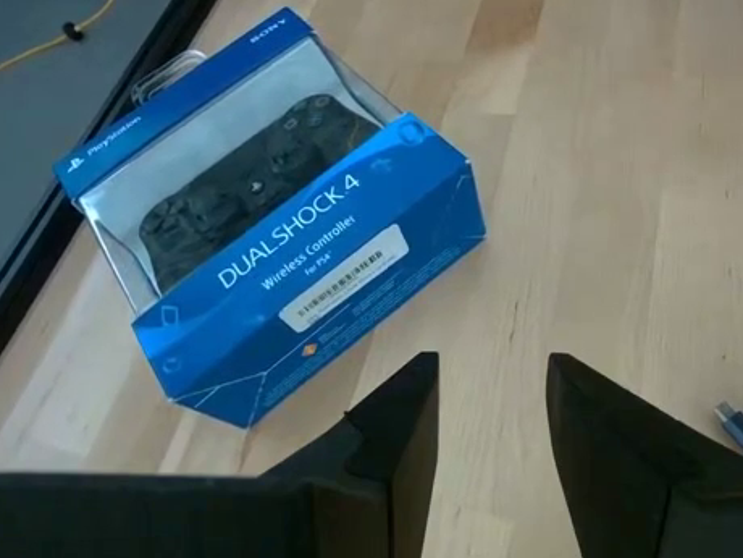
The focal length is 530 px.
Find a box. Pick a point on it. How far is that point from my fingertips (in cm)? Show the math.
Where the fingertips would meet: pixel (492, 381), depth ≈ 11.0 cm
Box: pixel (270, 222), depth ≈ 24.9 cm
Ahead = object depth − fingertip depth = 24.9 − 11.0 = 13.9 cm
Right of the fingertips ≈ -9.3 cm
Down from the fingertips ≈ -5.1 cm
Straight-line distance = √(ahead² + right² + down²) = √(13.9² + (-9.3)² + (-5.1)²) = 17.5 cm
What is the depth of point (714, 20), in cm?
34.8
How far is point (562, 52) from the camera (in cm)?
36.0
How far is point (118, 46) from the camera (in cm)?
197.4
